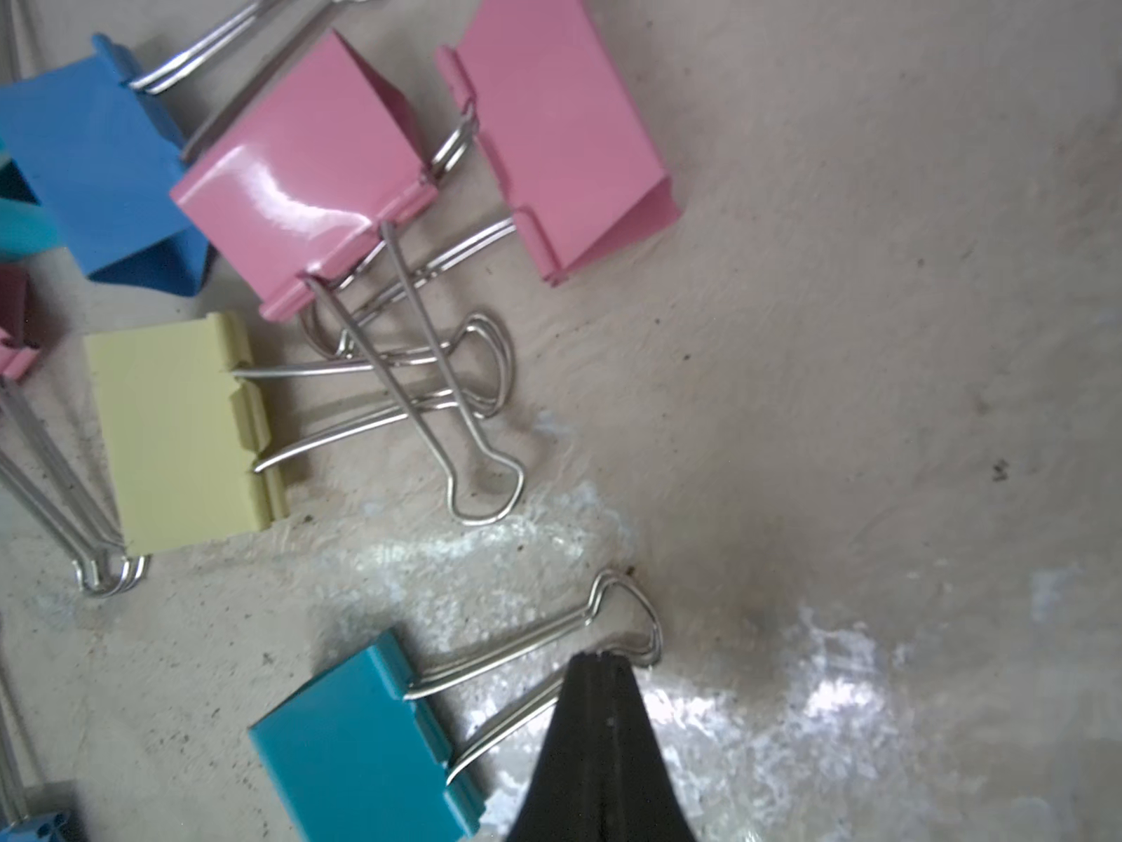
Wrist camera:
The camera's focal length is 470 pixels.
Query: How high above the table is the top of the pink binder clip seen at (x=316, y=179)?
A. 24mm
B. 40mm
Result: A
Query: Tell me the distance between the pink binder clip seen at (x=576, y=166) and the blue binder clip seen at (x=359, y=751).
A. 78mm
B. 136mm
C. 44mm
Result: B
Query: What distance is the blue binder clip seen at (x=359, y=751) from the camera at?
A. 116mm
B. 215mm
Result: A
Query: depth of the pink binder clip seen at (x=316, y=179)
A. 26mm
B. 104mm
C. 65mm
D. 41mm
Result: B
